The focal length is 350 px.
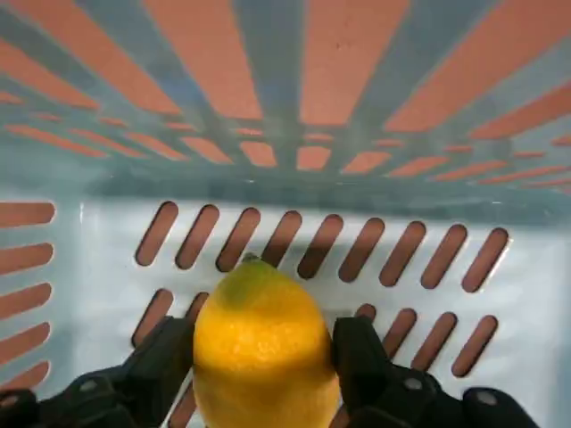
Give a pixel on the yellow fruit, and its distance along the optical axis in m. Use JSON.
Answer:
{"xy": [263, 348], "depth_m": 0.118}

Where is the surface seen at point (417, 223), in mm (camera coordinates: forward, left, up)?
(180, -68, -3)

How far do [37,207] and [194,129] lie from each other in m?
0.105

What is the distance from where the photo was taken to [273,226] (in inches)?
7.15

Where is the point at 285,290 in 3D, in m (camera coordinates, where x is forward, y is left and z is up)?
(0.138, 0.001, -0.029)

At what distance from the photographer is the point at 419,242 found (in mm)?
180

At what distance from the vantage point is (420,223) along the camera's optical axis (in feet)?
0.589

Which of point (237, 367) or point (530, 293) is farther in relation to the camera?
point (530, 293)

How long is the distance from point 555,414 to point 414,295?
93 millimetres

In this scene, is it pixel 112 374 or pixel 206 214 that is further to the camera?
pixel 206 214

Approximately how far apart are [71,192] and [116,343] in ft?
0.276

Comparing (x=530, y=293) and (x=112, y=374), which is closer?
(x=112, y=374)

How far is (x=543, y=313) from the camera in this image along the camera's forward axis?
0.180 metres

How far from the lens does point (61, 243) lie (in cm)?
16.8

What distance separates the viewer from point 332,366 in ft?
0.420

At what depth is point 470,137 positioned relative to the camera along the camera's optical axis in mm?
84

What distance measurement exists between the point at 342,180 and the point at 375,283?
5.8 centimetres

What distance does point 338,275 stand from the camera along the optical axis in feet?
0.599
